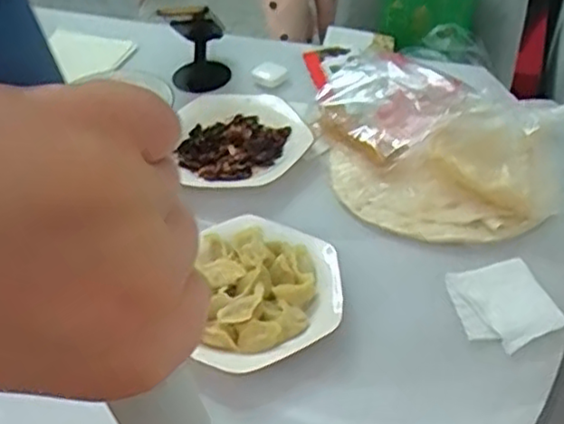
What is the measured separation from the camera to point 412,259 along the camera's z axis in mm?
765

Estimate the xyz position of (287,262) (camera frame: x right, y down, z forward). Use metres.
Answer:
(0.006, 0.053, 0.715)

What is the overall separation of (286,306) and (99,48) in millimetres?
621

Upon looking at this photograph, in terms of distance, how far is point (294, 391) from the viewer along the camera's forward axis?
648 mm

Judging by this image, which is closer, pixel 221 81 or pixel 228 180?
pixel 228 180

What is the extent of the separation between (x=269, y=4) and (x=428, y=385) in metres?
1.144

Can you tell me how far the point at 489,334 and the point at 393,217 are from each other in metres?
0.183

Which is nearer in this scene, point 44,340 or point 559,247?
point 44,340

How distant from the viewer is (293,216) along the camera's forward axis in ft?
2.700

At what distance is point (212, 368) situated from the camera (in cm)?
64.9

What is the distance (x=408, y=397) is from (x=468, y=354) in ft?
0.261

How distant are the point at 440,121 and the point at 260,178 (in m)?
0.233

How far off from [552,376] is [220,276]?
0.339 meters

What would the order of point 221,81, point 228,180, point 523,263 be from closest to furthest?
point 523,263 < point 228,180 < point 221,81

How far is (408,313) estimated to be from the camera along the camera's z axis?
709 millimetres

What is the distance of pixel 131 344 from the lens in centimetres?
15.7

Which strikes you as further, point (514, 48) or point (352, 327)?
point (514, 48)

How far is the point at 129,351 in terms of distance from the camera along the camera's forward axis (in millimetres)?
159

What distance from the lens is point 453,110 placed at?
33.47 inches

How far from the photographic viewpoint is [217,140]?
36.40 inches

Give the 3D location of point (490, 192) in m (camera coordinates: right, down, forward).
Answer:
(0.234, -0.021, 0.771)

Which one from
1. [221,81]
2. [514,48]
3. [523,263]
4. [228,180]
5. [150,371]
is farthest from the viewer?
[514,48]

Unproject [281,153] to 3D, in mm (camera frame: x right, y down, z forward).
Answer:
(-1, -76, 900)
